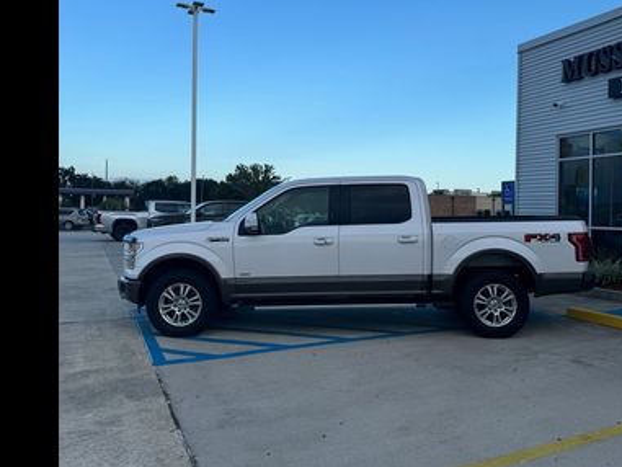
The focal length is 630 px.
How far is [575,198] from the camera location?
14.0m

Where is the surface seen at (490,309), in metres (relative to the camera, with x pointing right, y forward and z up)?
(2.16, 7.45, -0.91)

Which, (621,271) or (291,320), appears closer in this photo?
(291,320)

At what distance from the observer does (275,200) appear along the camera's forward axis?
776 cm

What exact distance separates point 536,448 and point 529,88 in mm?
12747

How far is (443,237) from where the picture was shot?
7535mm

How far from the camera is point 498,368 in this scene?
6.14 meters

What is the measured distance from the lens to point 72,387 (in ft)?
19.6

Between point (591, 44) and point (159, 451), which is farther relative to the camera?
point (591, 44)

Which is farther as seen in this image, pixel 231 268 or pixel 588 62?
pixel 588 62

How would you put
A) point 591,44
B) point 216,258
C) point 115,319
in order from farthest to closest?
point 591,44 > point 115,319 > point 216,258

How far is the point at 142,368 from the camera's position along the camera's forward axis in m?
6.58

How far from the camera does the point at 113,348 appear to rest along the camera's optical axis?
24.8ft

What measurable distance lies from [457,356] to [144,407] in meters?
3.20

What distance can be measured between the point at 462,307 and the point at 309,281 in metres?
1.88

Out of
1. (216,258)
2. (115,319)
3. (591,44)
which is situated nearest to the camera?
(216,258)

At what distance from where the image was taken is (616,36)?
41.1 feet

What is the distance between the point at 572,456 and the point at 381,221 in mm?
4145

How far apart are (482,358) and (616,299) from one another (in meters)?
5.05

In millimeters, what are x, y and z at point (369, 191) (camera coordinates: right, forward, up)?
(732, 7771, 518)

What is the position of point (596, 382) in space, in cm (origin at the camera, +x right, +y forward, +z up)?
(258, 558, -135)

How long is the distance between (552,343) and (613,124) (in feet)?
24.1

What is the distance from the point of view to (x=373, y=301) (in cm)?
772
